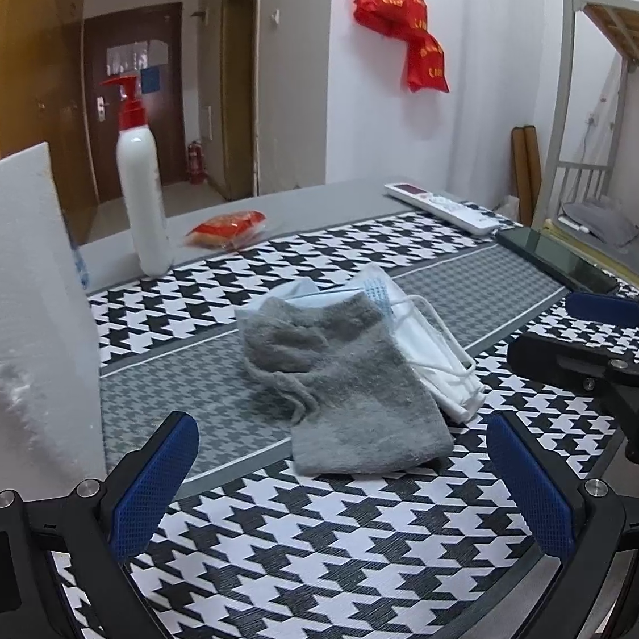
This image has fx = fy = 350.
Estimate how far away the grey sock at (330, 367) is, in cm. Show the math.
Actual size ≈ 9.9 cm
Edges: (297, 299), (383, 473)
Apparent size = √((383 − 297)² + (473 − 299)²) = 194 px
Depth = focal length × actual size ÷ apparent size = 350 × 9.9 ÷ 194 = 17.9 cm
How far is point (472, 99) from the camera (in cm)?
153.0
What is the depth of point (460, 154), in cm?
170.5
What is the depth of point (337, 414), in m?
0.178
